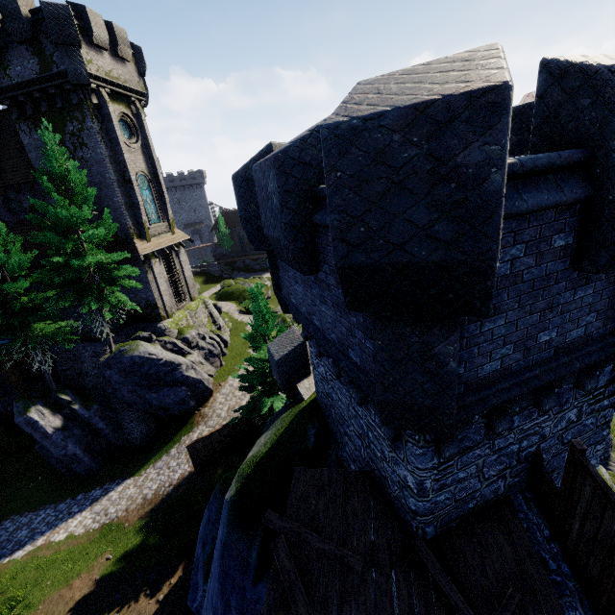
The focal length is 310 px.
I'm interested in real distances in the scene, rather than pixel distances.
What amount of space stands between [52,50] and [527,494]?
2944 cm

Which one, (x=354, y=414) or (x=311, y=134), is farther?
(x=354, y=414)

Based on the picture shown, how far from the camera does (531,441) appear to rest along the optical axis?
5.47 m

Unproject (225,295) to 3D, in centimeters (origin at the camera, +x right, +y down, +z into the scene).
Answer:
(-1165, -170, 4359)

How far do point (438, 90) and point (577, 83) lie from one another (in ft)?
7.05

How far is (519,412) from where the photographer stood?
16.6 feet

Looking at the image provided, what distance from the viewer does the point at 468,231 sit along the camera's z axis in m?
2.38

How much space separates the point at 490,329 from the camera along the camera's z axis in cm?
346

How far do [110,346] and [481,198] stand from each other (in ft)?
76.7

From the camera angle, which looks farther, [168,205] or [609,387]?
[168,205]

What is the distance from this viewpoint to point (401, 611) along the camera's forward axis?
14.6 feet

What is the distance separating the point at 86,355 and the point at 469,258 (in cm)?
2769

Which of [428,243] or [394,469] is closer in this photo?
[428,243]

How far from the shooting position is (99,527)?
18078 mm

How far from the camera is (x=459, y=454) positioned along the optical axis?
15.8 feet

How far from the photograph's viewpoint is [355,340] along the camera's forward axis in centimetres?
437

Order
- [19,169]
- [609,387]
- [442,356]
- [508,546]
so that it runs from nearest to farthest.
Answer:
1. [442,356]
2. [508,546]
3. [609,387]
4. [19,169]

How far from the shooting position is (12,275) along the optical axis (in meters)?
17.8

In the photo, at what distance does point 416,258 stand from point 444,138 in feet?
2.96

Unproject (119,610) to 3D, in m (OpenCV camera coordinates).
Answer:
(-8.65, 13.96, 14.16)

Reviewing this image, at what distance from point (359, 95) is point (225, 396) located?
24.4m

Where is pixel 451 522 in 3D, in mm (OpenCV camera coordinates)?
(2506, 3746, 5363)

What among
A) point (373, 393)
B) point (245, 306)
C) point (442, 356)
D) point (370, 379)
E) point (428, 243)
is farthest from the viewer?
point (245, 306)
